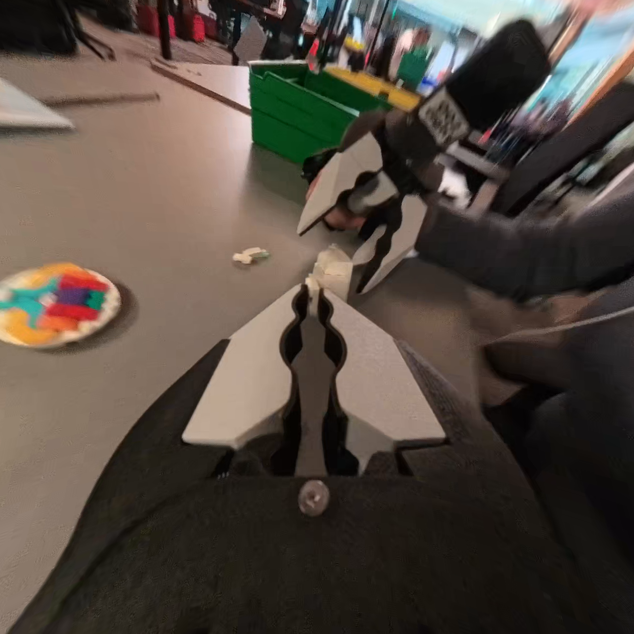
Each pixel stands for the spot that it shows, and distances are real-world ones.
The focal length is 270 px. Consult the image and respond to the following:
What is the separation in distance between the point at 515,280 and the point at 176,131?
0.535m

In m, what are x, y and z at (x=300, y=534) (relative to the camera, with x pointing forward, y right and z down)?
(0.045, -0.003, 0.037)

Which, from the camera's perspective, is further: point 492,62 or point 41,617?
point 492,62

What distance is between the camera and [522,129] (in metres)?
4.049

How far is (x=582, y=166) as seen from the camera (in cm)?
355.2

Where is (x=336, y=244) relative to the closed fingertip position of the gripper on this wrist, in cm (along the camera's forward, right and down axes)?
(17.7, 2.4, -7.4)

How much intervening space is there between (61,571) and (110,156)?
40.4cm

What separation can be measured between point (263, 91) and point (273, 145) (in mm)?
72

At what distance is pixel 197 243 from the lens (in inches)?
10.15

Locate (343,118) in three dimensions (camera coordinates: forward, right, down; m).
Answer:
(0.383, 0.038, -0.286)

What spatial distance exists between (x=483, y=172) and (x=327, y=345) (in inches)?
35.42

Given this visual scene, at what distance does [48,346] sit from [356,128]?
241 millimetres

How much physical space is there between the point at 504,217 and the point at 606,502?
3.042 feet

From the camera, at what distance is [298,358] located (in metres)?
0.205

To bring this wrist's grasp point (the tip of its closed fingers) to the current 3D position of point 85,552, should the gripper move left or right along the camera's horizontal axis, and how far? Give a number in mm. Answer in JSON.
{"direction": "left", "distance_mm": 41}

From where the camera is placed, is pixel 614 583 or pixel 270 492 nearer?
pixel 270 492

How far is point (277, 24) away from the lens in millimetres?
3367

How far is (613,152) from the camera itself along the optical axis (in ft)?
11.305

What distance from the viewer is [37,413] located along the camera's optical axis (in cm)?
13.8

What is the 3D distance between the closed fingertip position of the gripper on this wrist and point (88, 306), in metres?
0.147

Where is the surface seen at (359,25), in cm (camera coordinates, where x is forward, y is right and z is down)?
(475.9, 75.3, -521.9)

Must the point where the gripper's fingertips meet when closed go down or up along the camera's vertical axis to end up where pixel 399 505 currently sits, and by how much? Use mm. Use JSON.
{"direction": "down", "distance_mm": 50}

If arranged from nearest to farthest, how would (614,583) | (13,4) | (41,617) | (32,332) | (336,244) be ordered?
(41,617), (32,332), (614,583), (336,244), (13,4)

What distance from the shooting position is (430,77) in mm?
3754

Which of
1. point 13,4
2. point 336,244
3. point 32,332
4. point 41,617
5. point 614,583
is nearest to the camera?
point 41,617

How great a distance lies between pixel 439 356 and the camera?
0.815 feet

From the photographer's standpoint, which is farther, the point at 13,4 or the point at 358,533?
the point at 13,4
